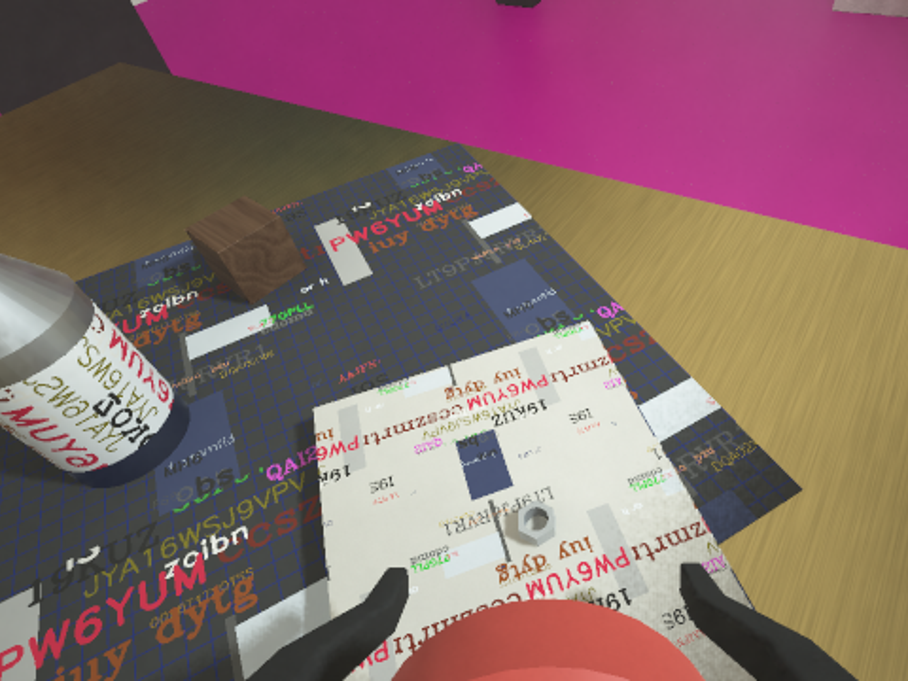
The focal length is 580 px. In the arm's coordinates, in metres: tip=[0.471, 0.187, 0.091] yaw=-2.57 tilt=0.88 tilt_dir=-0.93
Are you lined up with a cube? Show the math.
Cube: pixel (246, 248)
Spot straight below the gripper: (554, 621)
Error right in the image ≈ -0.164 m
Error up in the image ≈ 0.195 m
Image right, in the arm's axes = (cos(yaw), sin(yaw)) = (cos(-2.57), sin(-2.57)) = (-0.841, -0.541)
Image up, in the arm's axes = (-sin(yaw), cos(yaw)) = (0.541, -0.841)
Move = error right · image right + error up · image up = -0.164 · (-0.841, -0.541) + 0.195 · (0.541, -0.841) = (0.243, -0.075) m
New position = tip + move = (0.471, 0.187) + (0.243, -0.075) = (0.714, 0.112) m
Distance to move = √(0.243² + (-0.075)²) = 0.254 m
Lined up (within 0.02 m)? 0.254 ≥ 0.02, so no
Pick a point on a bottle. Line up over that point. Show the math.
Bottle: pixel (48, 364)
Spot straight below the gripper: (554, 621)
Error right in the image ≈ -0.182 m
Error up in the image ≈ 0.080 m
Image right, in the arm's axes = (cos(yaw), sin(yaw)) = (cos(-2.57), sin(-2.57)) = (-0.841, -0.541)
Image up, in the arm's axes = (-sin(yaw), cos(yaw)) = (0.541, -0.841)
Move = error right · image right + error up · image up = -0.182 · (-0.841, -0.541) + 0.080 · (0.541, -0.841) = (0.196, 0.031) m
New position = tip + move = (0.471, 0.187) + (0.196, 0.031) = (0.667, 0.218) m
Distance to move = √(0.196² + 0.031²) = 0.198 m
Lined up to begin with (within 0.02 m)? 0.198 ≥ 0.02, so no
